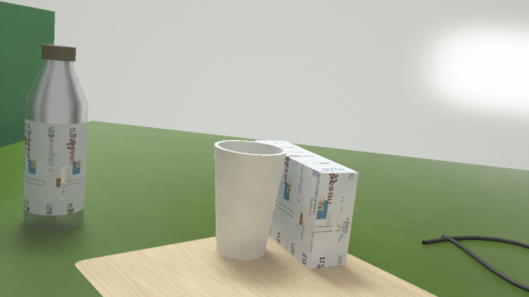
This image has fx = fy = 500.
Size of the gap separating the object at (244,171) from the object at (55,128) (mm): 130 millimeters
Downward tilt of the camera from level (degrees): 11 deg
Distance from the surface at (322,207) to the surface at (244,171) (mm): 76 millimeters
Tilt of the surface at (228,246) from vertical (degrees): 6 deg
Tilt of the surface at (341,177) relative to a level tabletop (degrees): 89 deg
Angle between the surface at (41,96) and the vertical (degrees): 24 deg
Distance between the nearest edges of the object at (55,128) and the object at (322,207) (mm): 176 millimeters
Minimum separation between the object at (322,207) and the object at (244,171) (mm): 13 millimeters
